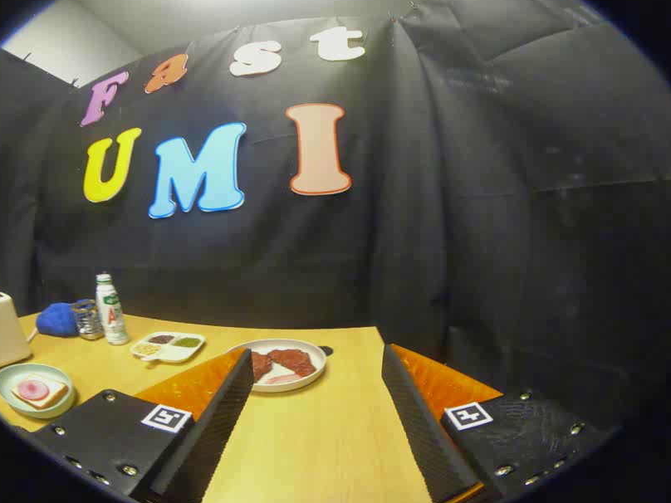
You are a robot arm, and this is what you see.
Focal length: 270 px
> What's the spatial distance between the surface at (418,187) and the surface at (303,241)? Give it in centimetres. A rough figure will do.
34
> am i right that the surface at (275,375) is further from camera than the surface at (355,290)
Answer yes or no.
no
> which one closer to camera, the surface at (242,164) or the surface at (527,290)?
surface at (527,290)
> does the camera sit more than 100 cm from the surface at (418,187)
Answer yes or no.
no
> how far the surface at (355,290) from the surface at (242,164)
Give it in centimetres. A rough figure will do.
51
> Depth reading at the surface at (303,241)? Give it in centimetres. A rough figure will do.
71
